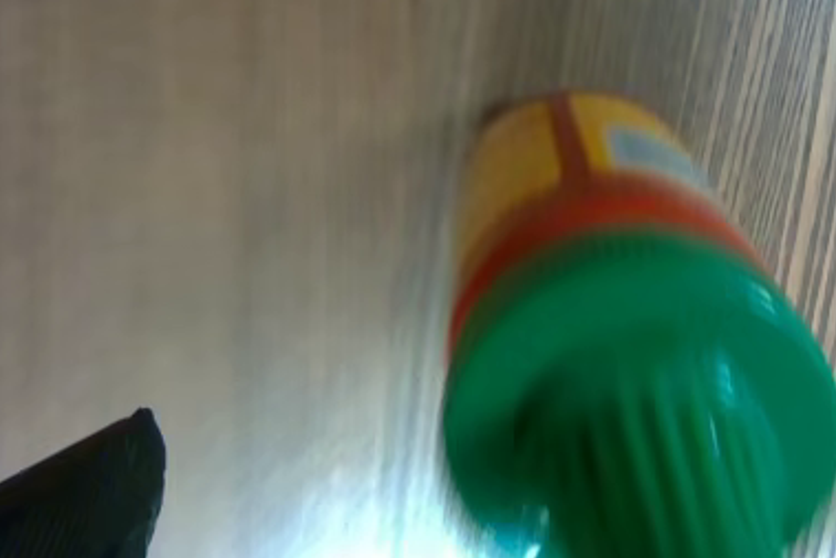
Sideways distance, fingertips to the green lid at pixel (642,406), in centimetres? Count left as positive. -1.8
